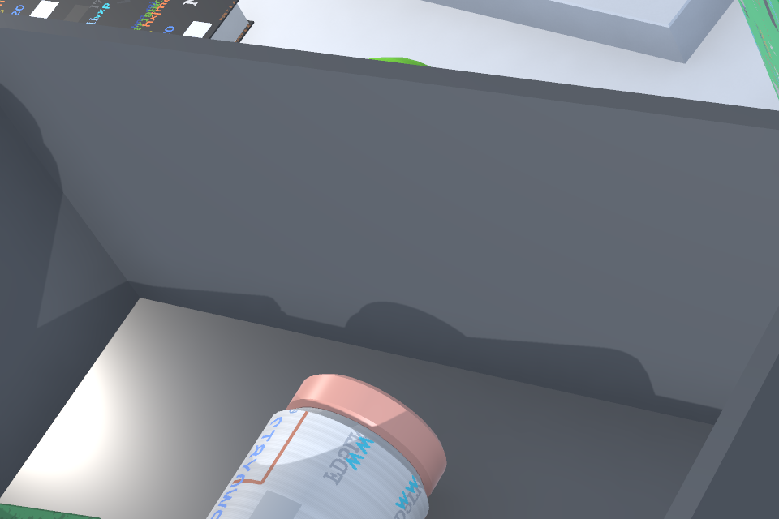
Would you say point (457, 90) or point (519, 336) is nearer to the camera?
point (457, 90)

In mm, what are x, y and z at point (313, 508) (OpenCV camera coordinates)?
(-26, 84, 790)

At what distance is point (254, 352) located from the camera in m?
0.941

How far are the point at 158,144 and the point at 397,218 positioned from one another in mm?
105

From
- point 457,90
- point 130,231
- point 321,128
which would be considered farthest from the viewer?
point 130,231

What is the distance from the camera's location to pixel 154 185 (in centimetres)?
89.8

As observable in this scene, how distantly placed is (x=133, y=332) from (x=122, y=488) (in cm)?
8.3

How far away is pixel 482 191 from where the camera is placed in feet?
2.546

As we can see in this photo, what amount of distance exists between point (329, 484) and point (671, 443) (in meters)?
0.124

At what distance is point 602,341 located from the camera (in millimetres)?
816

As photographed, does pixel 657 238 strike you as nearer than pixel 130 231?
Yes

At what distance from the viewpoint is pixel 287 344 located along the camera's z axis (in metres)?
0.936

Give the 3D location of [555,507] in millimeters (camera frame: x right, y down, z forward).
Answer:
(59, 88, 827)

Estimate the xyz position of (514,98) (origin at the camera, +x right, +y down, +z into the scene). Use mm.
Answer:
(39, -50, 721)

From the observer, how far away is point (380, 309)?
0.884 meters

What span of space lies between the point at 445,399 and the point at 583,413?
5.9 centimetres

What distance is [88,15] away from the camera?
1121 millimetres

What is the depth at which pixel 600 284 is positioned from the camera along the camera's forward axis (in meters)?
0.785

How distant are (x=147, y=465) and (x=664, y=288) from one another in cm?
25.3

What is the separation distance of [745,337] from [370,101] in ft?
0.475

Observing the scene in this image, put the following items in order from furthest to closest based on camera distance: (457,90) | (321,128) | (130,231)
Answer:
(130,231) > (321,128) > (457,90)

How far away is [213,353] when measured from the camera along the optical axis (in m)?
0.950
